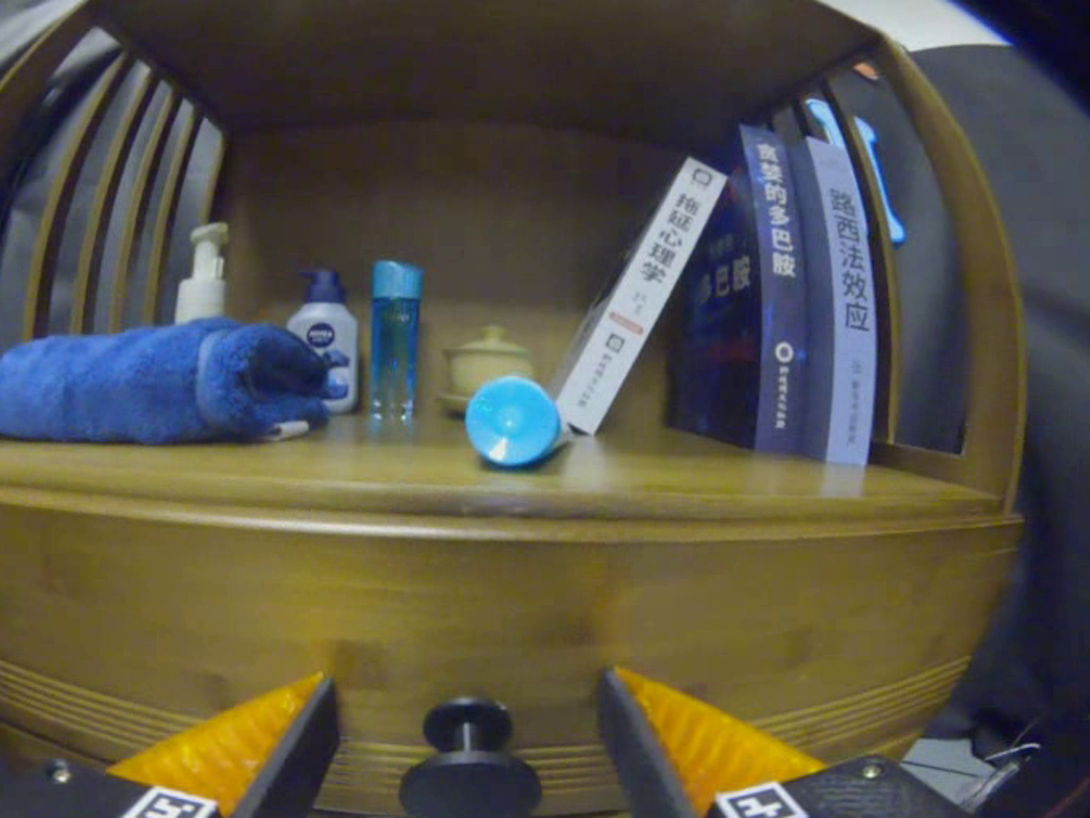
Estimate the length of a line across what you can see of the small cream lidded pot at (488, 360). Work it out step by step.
True span ~ 6.5 cm
Edges: (446, 381), (524, 346)
Span in pixels = sqrt((524 - 446)**2 + (381 - 346)**2) = 85 px
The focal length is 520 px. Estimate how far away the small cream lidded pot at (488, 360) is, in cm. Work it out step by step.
Distance = focal length * true span / span in pixels = 520 * 6.5 / 85 = 39.8 cm
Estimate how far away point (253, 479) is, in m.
0.144
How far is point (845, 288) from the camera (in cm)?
23.5
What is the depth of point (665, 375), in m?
0.476
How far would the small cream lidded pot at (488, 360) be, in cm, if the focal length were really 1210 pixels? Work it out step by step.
Distance = focal length * true span / span in pixels = 1210 * 6.5 / 85 = 92.5 cm
